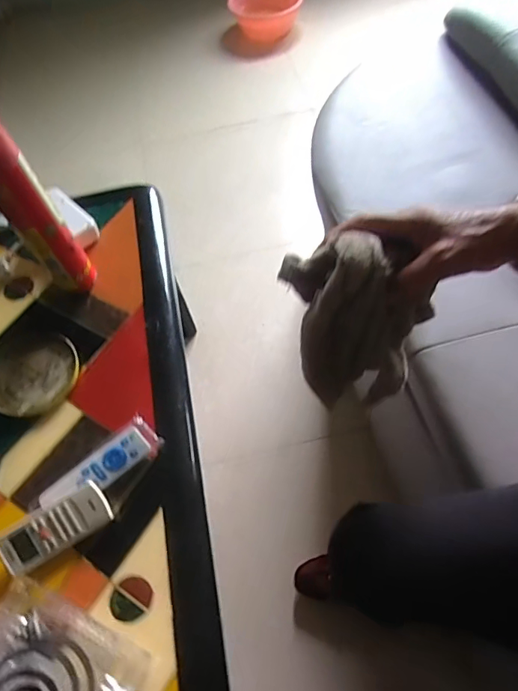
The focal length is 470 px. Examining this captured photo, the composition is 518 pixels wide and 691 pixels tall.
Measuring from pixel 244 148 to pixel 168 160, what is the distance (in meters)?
0.293

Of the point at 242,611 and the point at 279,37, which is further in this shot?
the point at 279,37

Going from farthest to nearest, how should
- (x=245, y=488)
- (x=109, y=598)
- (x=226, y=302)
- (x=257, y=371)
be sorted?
1. (x=226, y=302)
2. (x=257, y=371)
3. (x=245, y=488)
4. (x=109, y=598)

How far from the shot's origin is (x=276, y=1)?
2.011 metres

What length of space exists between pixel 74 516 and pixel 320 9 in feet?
8.360

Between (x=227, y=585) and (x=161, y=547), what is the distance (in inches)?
15.82

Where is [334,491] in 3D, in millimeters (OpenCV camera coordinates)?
(165, 322, 1003)

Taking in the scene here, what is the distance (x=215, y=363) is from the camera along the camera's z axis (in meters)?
1.201

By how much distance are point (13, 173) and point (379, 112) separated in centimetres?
69.4

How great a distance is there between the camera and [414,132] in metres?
0.917

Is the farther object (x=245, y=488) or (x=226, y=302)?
(x=226, y=302)

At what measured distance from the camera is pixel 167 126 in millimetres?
1765

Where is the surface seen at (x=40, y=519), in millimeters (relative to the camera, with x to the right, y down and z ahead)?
(-265, 212, 558)

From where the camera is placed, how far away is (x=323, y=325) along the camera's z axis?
431 millimetres

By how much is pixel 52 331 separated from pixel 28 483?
0.800 feet

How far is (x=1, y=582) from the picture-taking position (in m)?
0.551

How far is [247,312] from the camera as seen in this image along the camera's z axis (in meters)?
1.270

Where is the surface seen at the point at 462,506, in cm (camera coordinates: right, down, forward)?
(21.8, 17.2, 48.5)

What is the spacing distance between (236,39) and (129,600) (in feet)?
7.220

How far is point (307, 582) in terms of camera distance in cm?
84.4

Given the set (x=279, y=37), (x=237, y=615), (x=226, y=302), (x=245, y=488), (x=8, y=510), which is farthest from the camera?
(x=279, y=37)

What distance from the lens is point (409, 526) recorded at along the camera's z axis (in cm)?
49.9

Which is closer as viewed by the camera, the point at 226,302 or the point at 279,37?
the point at 226,302
